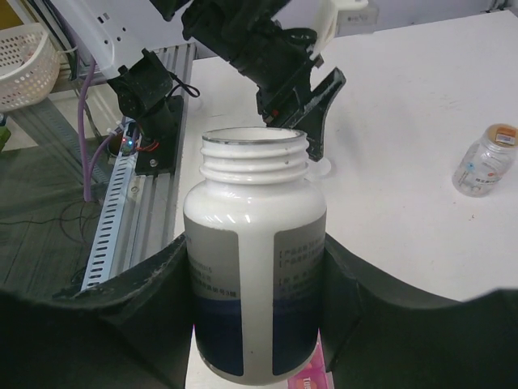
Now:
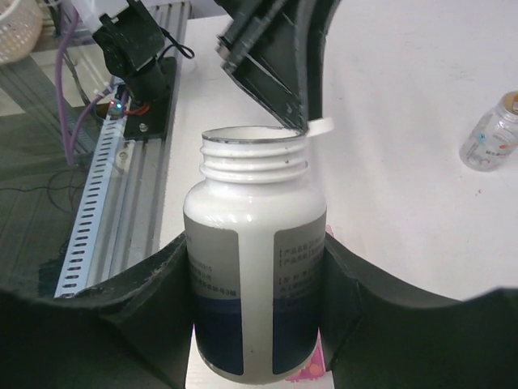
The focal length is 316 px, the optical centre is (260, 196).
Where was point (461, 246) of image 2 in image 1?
[458, 270]
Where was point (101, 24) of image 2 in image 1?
[119, 74]
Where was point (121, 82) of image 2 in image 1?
[132, 120]
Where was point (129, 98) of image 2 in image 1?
[140, 135]
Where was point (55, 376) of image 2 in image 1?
on the gripper
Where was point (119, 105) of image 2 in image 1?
[130, 142]
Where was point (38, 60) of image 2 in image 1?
[55, 101]
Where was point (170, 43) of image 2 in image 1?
[177, 84]
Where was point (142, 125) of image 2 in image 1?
[152, 160]
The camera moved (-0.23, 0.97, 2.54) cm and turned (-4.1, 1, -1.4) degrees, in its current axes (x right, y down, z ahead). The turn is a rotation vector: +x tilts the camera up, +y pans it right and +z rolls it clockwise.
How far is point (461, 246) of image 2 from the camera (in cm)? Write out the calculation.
In image 1: (458, 270)
Lens distortion: small
With the camera's turn undone = (458, 270) rotated by (4.1, -1, 1.4) degrees = (446, 250)
Parallax in x = 446 - 461 = -15 px
Pixels from centre = 446 - 260 = 186 px
Depth = (focal length * move right - pixels from centre * move ahead) / parallax = (316 * (-0.23) - 186 * 2.54) / (-15) = (-72.68 - 472.44) / (-15) = -545.12 / (-15) = 36.3 cm
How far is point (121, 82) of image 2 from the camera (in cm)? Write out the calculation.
In image 1: (132, 120)
Lens distortion: small
With the camera's turn undone = (132, 120) rotated by (4.1, -1, 1.4) degrees = (125, 92)
Parallax in y = 92 - 82 = 10 px
Pixels from centre = 92 - 196 = -104 px
Depth = (focal length * move down - pixels from centre * move ahead) / parallax = (316 * 0.97 - (-104) * 2.54) / 10 = (306.52 - (-264.16)) / 10 = 570.68 / 10 = 57.1 cm
